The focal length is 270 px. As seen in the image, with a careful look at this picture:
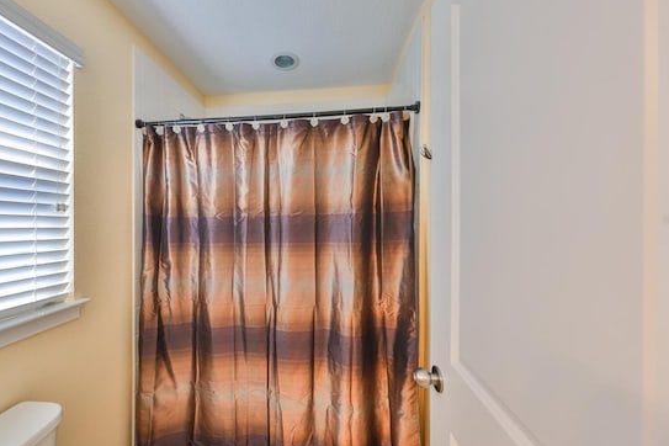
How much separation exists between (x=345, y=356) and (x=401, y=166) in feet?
2.96

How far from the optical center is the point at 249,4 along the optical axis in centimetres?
122

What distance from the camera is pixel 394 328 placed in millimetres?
1277

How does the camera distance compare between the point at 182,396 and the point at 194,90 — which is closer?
the point at 182,396

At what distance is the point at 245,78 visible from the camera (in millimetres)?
1829

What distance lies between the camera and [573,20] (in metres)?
0.38

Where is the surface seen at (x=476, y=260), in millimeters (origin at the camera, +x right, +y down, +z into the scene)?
(296, 79, 613)

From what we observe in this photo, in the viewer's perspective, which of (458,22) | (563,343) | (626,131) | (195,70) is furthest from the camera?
(195,70)

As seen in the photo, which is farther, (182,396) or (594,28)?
(182,396)

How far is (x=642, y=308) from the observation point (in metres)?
0.31

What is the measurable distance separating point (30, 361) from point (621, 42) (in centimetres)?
160

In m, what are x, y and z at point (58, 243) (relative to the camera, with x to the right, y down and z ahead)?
(-1.05, 0.08, 0.95)

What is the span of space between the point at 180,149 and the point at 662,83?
1.56 m

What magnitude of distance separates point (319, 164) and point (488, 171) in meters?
0.86

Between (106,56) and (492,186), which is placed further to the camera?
(106,56)

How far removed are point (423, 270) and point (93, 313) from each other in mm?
1463

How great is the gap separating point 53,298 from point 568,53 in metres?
1.55

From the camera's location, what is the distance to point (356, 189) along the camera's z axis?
4.24 feet

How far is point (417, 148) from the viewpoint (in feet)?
4.35

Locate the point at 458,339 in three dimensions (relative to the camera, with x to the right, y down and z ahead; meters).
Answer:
(0.29, 0.28, 0.69)

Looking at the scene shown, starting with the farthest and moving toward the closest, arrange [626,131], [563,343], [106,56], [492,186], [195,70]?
[195,70] > [106,56] > [492,186] > [563,343] > [626,131]

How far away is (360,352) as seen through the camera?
1277 millimetres

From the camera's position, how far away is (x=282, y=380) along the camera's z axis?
51.3 inches
